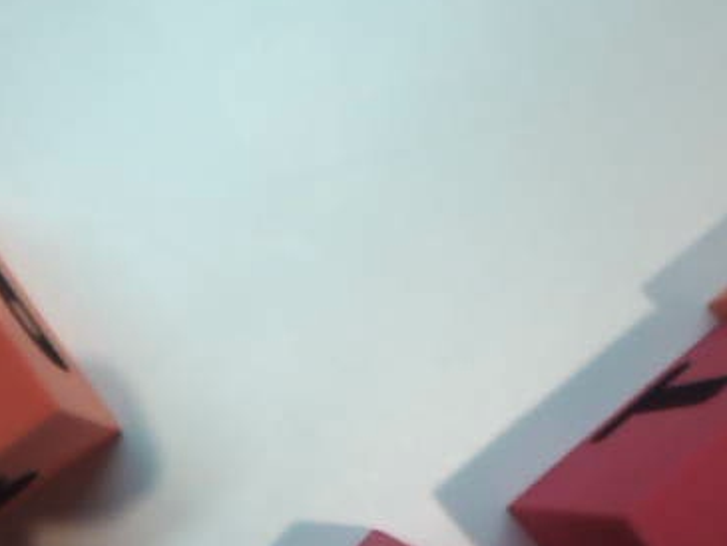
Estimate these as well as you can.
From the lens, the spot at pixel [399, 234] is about 6.4 inches away.
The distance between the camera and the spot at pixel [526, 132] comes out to 6.7 inches.
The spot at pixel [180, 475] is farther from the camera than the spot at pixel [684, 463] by 1.6 inches.
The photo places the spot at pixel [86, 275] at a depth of 6.1 inches.
